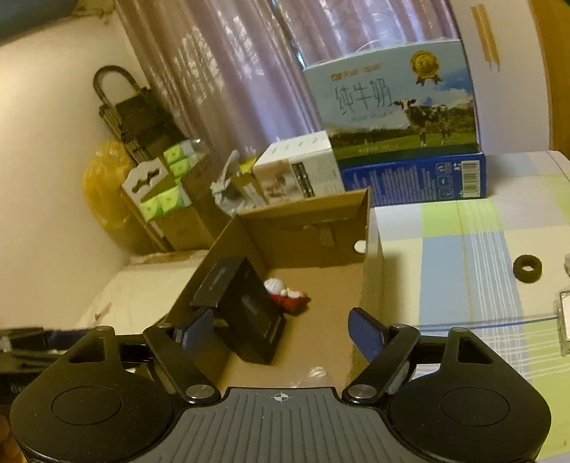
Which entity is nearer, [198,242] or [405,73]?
[405,73]

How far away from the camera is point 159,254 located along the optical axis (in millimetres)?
1413

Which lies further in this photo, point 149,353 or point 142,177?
point 142,177

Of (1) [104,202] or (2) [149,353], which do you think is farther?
(1) [104,202]

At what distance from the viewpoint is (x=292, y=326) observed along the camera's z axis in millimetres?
377

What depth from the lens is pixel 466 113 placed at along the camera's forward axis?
0.35m

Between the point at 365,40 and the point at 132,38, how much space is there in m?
1.59

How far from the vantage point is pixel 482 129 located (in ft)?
3.50

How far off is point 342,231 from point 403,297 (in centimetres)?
12.8

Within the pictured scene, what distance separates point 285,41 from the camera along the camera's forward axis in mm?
1193

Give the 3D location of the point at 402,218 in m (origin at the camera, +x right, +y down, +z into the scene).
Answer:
(0.217, -0.026, 0.476)

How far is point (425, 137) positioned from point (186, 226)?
3.447 ft

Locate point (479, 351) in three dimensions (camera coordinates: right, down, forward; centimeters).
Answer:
(6.1, 3.7, 6.4)

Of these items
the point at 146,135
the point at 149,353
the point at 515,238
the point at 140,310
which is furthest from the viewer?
the point at 146,135

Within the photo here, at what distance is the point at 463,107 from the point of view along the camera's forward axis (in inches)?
13.71

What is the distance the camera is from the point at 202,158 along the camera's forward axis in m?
1.27

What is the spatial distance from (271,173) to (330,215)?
23.7 cm

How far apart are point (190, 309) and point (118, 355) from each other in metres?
0.27

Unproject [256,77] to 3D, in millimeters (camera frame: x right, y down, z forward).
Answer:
(-160, -893, 1411)

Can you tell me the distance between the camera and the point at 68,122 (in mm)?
1167

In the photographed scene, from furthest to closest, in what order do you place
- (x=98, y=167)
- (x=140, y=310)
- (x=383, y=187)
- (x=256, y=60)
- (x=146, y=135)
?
(x=146, y=135) → (x=256, y=60) → (x=98, y=167) → (x=140, y=310) → (x=383, y=187)

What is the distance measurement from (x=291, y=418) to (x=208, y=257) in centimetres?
33.3

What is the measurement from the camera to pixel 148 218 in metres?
1.15
